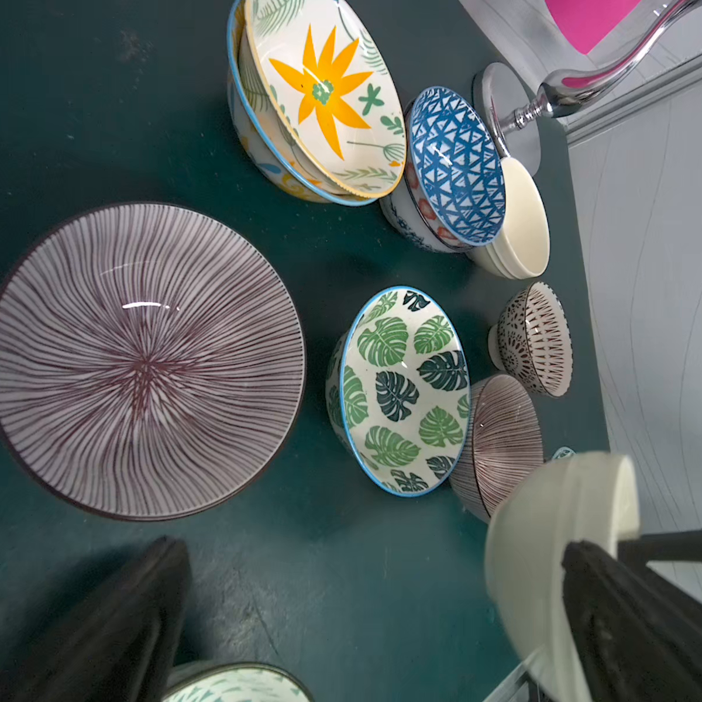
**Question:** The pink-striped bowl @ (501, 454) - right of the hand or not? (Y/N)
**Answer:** Y

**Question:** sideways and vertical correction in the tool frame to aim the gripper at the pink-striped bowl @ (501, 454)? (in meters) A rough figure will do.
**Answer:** right 0.11, down 0.16

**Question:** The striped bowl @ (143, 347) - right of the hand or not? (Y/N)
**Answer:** N

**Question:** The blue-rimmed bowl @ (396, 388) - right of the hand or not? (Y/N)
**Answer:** Y

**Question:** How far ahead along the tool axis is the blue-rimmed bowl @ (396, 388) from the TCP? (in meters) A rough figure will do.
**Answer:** 0.19

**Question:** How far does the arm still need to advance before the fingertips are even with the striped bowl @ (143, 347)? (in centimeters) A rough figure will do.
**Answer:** 10

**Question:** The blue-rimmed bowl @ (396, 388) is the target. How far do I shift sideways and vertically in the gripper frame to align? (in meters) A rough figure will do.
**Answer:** right 0.01, down 0.07

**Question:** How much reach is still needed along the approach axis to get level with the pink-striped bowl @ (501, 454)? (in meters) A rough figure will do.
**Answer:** 0.21

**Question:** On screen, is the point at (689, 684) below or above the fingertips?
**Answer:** below

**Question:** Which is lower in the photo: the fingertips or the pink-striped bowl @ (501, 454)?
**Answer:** the fingertips

